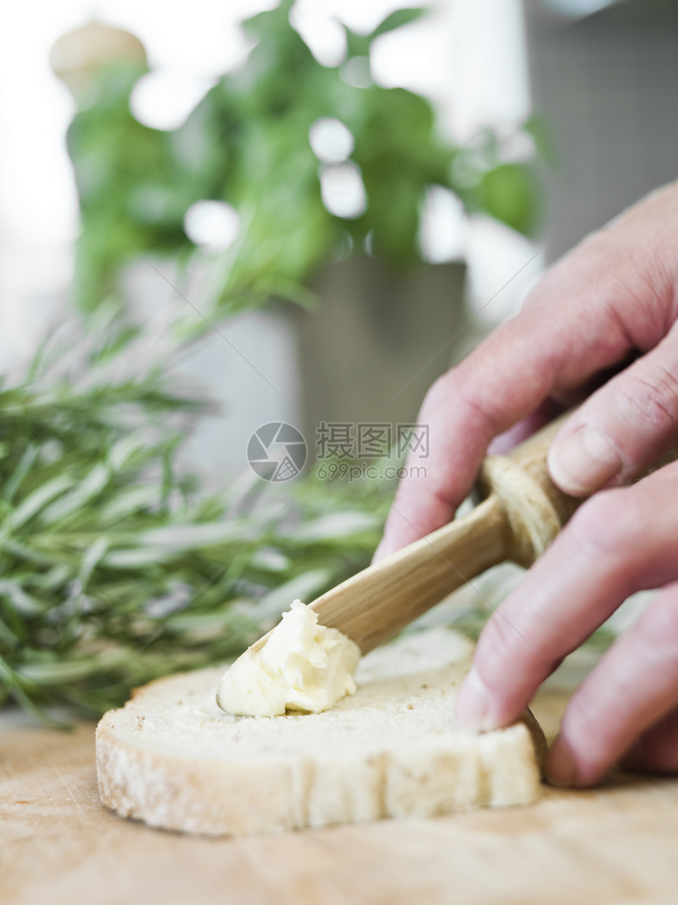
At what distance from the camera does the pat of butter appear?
28.9 centimetres
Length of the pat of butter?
3.5 centimetres
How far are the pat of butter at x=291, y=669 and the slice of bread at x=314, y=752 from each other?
2.9 centimetres
